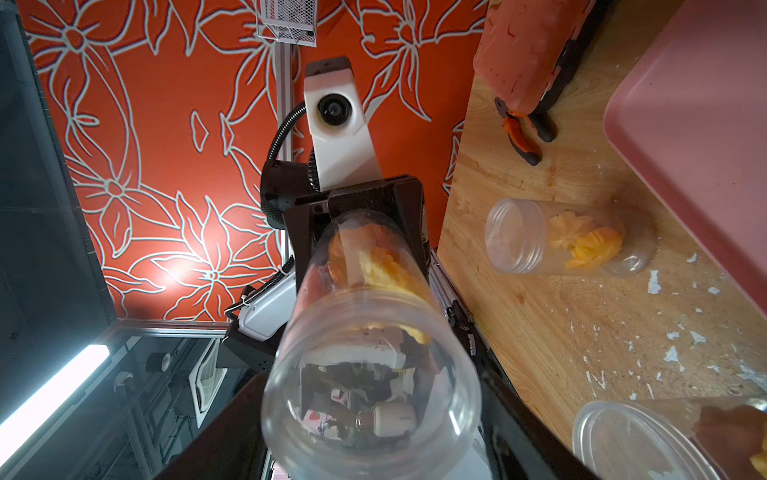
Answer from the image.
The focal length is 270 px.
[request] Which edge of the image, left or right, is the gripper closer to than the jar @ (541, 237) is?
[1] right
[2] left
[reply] 2
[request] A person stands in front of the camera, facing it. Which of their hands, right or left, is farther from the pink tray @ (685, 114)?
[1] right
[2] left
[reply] 1
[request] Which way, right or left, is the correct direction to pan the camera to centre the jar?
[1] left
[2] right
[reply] 2
